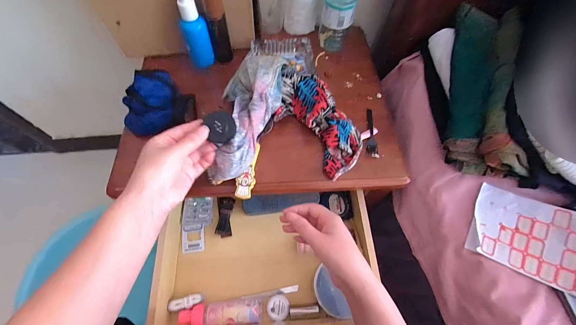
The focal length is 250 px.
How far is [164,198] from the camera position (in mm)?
292

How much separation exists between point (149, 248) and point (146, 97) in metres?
0.24

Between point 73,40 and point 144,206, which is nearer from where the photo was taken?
point 144,206

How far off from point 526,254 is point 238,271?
0.48m

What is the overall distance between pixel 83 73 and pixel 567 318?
4.013 feet

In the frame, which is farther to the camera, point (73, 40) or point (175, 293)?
point (73, 40)

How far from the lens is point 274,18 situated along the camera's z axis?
0.55 metres

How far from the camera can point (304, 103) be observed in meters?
0.43

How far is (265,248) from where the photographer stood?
0.50 metres

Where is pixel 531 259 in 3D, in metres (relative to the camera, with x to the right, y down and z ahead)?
(0.373, 0.147, 0.382)

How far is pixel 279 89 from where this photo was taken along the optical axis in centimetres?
42.7

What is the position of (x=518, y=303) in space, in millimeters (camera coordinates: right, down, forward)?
(335, 204, 363)

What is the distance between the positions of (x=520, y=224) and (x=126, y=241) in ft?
1.85

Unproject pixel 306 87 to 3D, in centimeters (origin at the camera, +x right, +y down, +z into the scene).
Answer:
(3.0, -12.6, 41.7)

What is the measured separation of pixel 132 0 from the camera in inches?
28.41

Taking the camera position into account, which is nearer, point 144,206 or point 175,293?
point 144,206

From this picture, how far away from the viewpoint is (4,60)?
2.175 ft

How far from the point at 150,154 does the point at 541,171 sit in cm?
58.5

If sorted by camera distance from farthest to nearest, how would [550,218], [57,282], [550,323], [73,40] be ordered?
[73,40] > [550,218] > [550,323] > [57,282]

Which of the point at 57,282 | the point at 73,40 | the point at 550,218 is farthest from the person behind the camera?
the point at 73,40

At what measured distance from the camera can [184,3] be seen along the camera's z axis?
406mm

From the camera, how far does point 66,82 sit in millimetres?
779

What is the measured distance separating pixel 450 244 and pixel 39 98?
114.6 centimetres
